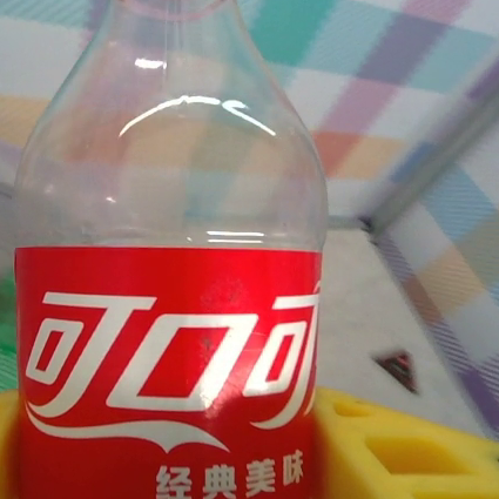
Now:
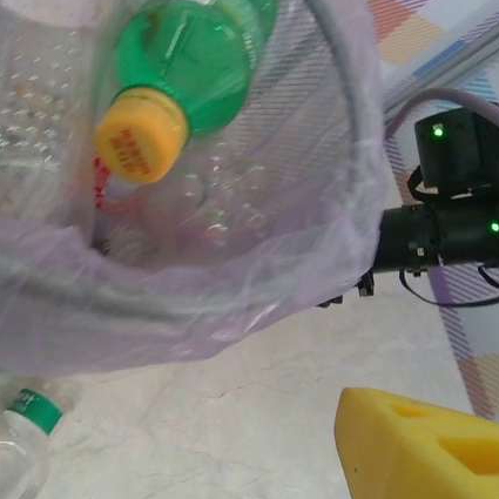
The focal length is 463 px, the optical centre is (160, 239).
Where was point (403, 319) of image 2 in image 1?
hidden
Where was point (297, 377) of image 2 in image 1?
out of view
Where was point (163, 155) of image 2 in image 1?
out of view
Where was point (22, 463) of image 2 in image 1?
out of view
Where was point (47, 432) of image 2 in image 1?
out of view
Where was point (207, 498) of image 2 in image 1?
out of view
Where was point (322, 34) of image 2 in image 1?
hidden
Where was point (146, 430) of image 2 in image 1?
out of view
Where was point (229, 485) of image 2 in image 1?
out of view
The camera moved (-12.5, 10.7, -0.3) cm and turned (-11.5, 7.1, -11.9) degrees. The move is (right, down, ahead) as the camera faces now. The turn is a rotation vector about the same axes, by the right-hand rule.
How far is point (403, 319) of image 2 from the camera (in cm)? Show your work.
Match in image 1: hidden, so can't triangulate
Depth by eye ≈ 65.6 cm
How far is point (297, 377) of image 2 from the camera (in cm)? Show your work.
Match in image 1: out of view, so can't triangulate
Depth by eye ≈ 51.2 cm
